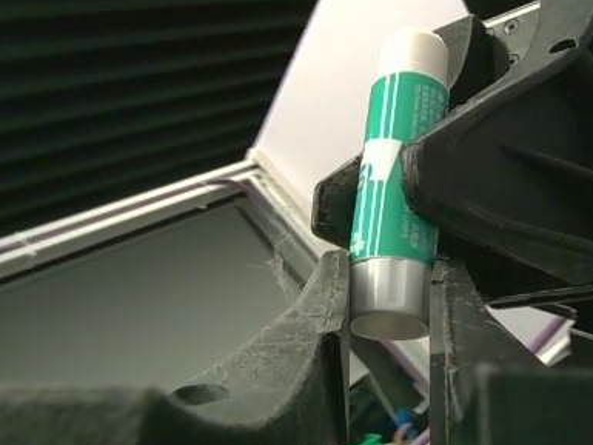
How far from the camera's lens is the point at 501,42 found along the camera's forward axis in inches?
8.93

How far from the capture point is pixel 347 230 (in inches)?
6.15

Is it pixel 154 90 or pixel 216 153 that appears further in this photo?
pixel 216 153

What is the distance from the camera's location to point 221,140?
3673 millimetres

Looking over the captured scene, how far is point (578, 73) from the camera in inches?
6.95

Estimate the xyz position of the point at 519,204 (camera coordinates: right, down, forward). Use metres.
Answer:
(0.053, -0.004, 0.152)

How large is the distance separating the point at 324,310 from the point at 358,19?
0.76m

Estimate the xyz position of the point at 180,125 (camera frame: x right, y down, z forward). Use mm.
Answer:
(-548, -481, 3442)

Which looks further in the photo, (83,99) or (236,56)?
(236,56)

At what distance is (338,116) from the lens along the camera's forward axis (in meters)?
0.90

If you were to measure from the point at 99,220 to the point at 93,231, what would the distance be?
0.76 inches

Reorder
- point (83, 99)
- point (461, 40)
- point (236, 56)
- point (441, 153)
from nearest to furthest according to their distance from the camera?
point (441, 153), point (461, 40), point (83, 99), point (236, 56)

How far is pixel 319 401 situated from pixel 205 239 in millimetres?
3692

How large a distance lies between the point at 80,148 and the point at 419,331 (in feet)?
10.66

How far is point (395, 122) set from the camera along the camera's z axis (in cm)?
15.1

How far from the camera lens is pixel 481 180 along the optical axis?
5.70 inches

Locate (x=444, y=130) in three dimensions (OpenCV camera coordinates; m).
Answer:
(0.032, -0.020, 0.140)

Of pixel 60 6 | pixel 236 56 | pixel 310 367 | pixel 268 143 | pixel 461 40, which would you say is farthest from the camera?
pixel 236 56

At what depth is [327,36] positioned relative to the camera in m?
0.87

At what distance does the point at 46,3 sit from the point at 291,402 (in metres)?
2.72

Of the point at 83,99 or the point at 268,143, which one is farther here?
the point at 83,99

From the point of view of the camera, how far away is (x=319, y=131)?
0.93 m

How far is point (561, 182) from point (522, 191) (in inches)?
0.70
